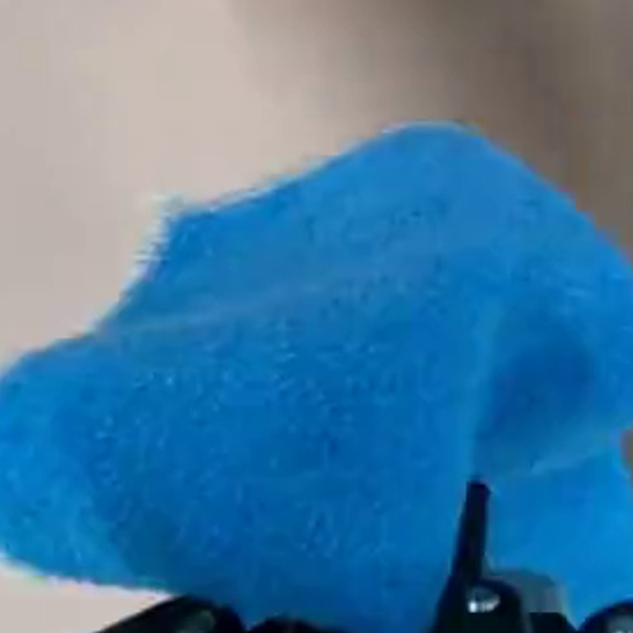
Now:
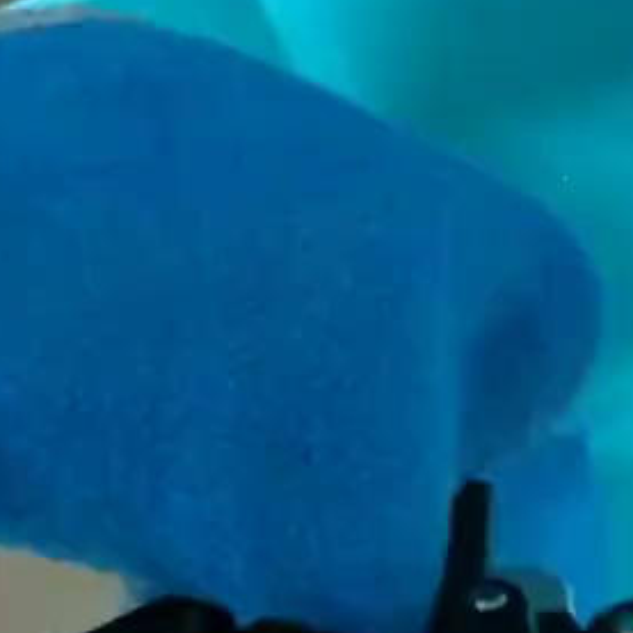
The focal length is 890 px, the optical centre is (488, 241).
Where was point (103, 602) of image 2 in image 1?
out of view
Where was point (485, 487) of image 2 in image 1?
on the gripper
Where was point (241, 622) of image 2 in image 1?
on the gripper
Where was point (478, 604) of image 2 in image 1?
on the gripper
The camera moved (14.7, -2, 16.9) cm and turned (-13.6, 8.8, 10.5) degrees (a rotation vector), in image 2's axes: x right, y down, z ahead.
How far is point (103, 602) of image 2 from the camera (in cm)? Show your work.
Match in image 1: out of view, so can't triangulate
Estimated depth ≈ 34.6 cm
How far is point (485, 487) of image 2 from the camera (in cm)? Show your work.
Match in image 1: it moves with the camera, so can't triangulate
Estimated depth ≈ 14.7 cm
